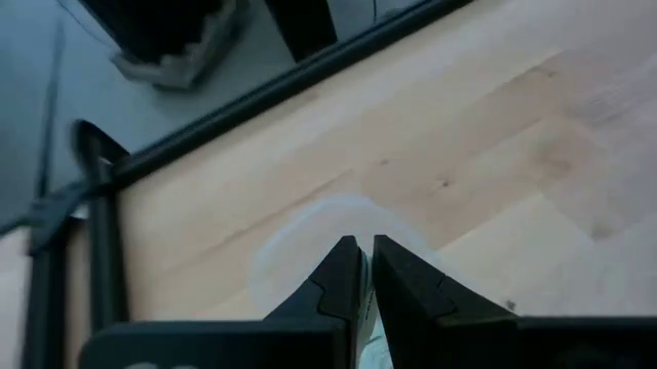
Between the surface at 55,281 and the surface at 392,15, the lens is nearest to the surface at 55,281.
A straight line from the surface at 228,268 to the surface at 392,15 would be 0.299 meters long.
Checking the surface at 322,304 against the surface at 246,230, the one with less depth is the surface at 322,304.
